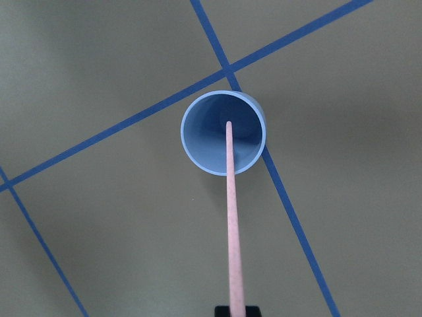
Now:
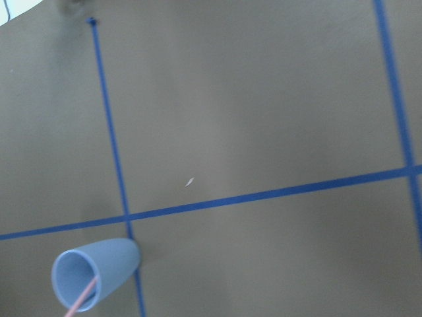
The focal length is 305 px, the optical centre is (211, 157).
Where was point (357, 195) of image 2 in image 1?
out of view
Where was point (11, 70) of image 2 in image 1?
out of view
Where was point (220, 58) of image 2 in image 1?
out of view
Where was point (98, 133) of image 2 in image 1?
out of view
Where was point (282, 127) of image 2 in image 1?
out of view
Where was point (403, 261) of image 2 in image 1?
out of view
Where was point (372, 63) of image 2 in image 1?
out of view
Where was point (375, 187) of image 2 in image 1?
out of view
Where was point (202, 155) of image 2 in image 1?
out of view
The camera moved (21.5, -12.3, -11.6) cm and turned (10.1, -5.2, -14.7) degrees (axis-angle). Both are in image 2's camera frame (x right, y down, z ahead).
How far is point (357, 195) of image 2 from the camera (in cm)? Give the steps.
Match in image 1: out of view, so can't triangulate
Depth by eye ≈ 36.3 cm
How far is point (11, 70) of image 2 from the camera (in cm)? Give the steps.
Match in image 1: out of view, so can't triangulate
Depth by eye ≈ 57.2 cm
